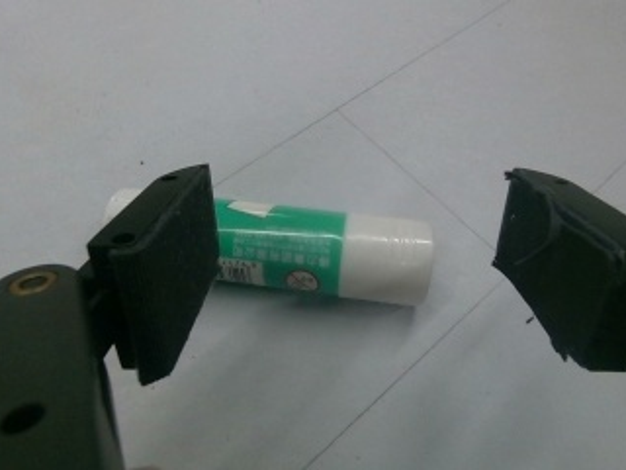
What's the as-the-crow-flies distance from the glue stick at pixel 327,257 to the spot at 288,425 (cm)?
4.9 centimeters.

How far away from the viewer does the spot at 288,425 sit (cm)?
12.1 centimeters.

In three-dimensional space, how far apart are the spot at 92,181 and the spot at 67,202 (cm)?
1.2 centimeters.

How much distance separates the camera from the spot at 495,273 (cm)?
14.1 centimeters.

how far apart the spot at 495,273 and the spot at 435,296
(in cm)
2.3 centimeters.

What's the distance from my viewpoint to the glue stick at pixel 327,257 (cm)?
12.0 centimeters.

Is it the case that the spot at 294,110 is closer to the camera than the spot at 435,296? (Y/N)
N.

